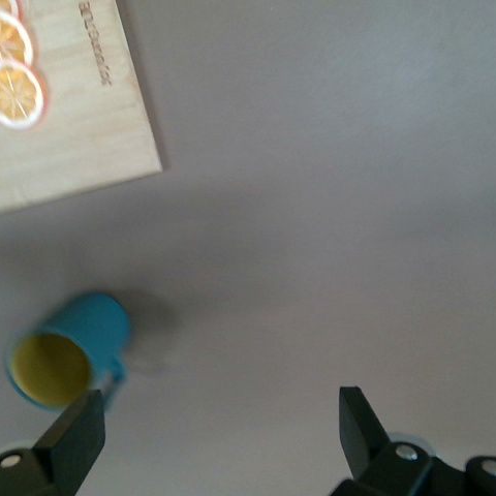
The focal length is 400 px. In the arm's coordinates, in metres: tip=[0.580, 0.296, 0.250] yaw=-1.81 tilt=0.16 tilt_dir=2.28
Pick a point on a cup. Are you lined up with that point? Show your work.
Cup: pixel (67, 355)
Where the gripper would land: (257, 248)
Error right in the picture ~ -0.190 m
Error up in the picture ~ -0.101 m
Picture right, in the arm's axes = (cos(yaw), sin(yaw)) = (cos(-1.81), sin(-1.81)) = (-0.237, -0.972)
Picture up, in the arm's axes = (-sin(yaw), cos(yaw)) = (0.972, -0.237)
Move = error right * picture right + error up * picture up = -0.190 * (-0.237, -0.972) + (-0.101) * (0.972, -0.237) = (-0.053, 0.209) m
Goal = tip + move = (0.580, 0.296) + (-0.053, 0.209) = (0.527, 0.505) m
Length of the move = sqrt((-0.053)**2 + 0.209**2) = 0.216 m
Lined up (within 0.02 m)? 0.216 >= 0.02, so no
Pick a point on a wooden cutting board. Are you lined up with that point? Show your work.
Wooden cutting board: pixel (91, 142)
Where the gripper would land: (257, 248)
Error right in the picture ~ -0.153 m
Error up in the picture ~ 0.107 m
Picture right, in the arm's axes = (cos(yaw), sin(yaw)) = (cos(-1.81), sin(-1.81)) = (-0.237, -0.972)
Picture up, in the arm's axes = (-sin(yaw), cos(yaw)) = (0.972, -0.237)
Move = error right * picture right + error up * picture up = -0.153 * (-0.237, -0.972) + 0.107 * (0.972, -0.237) = (0.140, 0.123) m
Goal = tip + move = (0.580, 0.296) + (0.140, 0.123) = (0.720, 0.419) m
Length of the move = sqrt(0.140**2 + 0.123**2) = 0.186 m
Lined up (within 0.02 m)? 0.186 >= 0.02, so no
